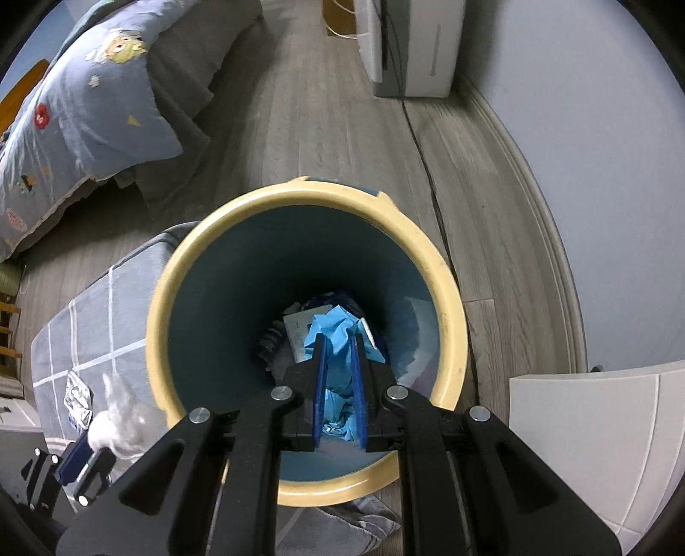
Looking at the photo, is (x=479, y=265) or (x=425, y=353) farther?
(x=479, y=265)

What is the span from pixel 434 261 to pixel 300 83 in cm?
83.3

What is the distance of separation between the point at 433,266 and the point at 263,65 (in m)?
1.113

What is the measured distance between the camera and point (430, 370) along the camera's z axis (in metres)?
0.189

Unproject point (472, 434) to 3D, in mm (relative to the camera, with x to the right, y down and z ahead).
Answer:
(38, 44, 59)

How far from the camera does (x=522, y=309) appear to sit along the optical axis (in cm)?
41.1

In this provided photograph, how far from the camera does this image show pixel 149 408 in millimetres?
197

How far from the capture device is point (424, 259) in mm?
183

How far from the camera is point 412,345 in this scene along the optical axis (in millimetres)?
254

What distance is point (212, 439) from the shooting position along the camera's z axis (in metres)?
0.060

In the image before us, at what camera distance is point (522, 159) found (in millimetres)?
425

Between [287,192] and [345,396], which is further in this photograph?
[287,192]

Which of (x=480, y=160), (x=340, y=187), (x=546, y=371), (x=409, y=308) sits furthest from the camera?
(x=480, y=160)

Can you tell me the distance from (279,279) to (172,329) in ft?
0.496

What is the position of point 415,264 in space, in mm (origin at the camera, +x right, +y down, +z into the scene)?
(58, -12, 193)

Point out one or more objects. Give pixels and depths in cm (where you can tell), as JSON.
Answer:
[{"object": "scrunched blue glove", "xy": [332, 327], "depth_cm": 13.0}, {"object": "cable", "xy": [430, 179]}, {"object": "bin", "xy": [445, 273], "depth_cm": 17.6}]

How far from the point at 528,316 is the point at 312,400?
0.495m

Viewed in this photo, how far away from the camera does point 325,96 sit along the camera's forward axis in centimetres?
64.4
